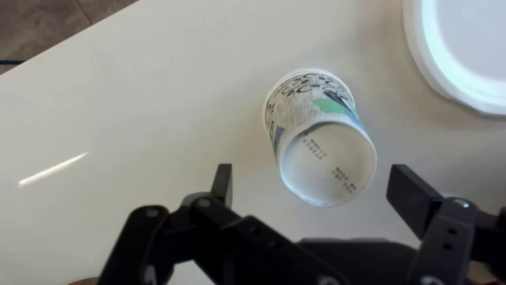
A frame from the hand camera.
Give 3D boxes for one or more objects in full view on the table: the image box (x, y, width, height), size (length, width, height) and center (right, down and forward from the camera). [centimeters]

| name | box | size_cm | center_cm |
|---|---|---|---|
| paper cup | [262, 68, 115, 139] | [6.9, 6.6, 13.3] | [4.3, -1.7, 23.2] |

